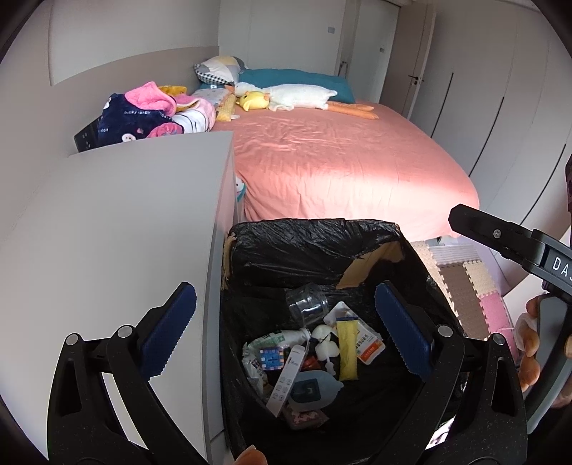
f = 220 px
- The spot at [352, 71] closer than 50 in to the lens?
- No
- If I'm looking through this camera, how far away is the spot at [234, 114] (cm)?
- 123.4 cm
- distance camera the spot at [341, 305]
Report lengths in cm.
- 46.5 cm
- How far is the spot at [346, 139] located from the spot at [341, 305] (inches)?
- 37.6 in
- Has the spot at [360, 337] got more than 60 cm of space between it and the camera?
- No
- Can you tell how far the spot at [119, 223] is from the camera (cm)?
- 22.4 cm
